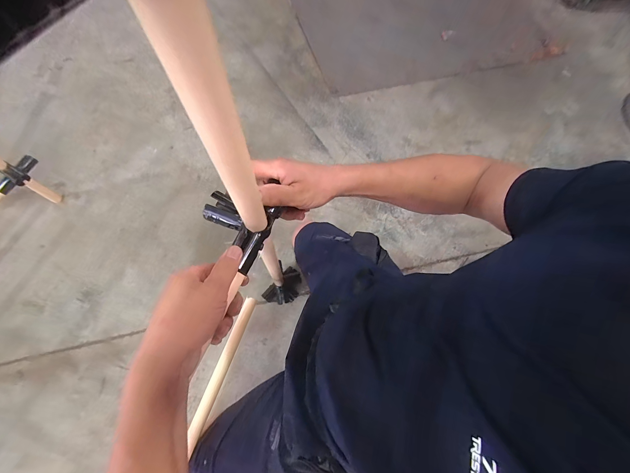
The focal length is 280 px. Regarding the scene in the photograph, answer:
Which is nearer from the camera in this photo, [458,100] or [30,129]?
[30,129]

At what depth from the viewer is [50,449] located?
0.72m

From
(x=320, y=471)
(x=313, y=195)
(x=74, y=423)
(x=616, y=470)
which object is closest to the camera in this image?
(x=616, y=470)

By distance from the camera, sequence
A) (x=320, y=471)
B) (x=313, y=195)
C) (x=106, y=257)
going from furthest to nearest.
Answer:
(x=106, y=257) > (x=320, y=471) > (x=313, y=195)

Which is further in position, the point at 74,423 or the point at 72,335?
the point at 72,335

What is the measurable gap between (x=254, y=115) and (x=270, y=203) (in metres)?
0.93

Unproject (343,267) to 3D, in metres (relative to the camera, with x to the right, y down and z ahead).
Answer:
(0.063, 0.069, 0.624)

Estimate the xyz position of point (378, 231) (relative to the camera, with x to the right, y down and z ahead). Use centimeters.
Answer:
(22.2, -1.7, 97.7)

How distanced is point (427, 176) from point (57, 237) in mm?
1160

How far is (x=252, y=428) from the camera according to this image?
550 mm

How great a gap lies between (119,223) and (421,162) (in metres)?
0.99

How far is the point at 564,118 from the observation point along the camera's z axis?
4.260ft

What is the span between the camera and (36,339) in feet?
2.67

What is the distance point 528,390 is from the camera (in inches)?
6.92

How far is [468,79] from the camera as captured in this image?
1.29 metres

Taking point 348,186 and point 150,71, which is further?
point 150,71

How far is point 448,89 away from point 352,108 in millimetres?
473

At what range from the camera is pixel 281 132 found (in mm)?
1110

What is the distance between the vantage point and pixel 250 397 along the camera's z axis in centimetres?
59.7

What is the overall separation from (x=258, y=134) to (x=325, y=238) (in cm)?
59.4

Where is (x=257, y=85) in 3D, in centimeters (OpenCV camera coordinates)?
(-24.9, -65.3, 120.3)

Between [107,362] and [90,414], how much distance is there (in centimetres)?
12.6

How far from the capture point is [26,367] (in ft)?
2.58
